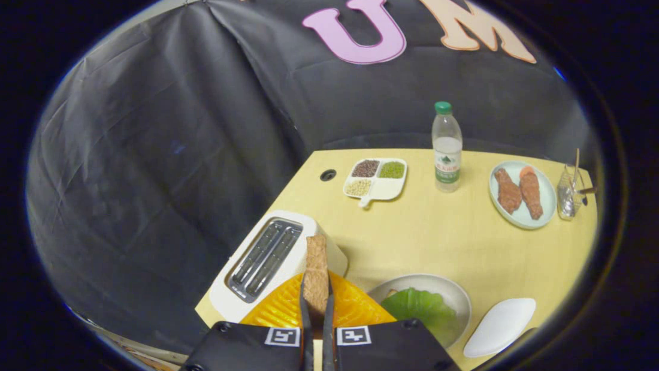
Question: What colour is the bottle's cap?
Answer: Green

Question: From the spot at column 290, row 308, how far is the leafy greens at column 419, row 308? No need to be exact.
Answer: 10 in

Question: What's the camera depth reading for the shallow white bowl-shaped plate at column 452, row 293? No need to be exact.
Answer: 9 in

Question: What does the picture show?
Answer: A gripper holds a brown, bread-like piece over a light wooden table set with a toaster, a bottle and several dishes of food, with a dark cloth behind.

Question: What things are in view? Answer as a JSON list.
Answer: ["gripper", "brown bread-like piece", "toaster", "divided dish", "bottle", "plate with two reddish-brown pieces", "bowl with green leaf", "white dish", "container with utensils", "table", "dark cloth", "large letters"]

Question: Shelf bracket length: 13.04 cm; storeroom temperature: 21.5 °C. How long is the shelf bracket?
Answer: The shelf bracket is 13.04 cm long.

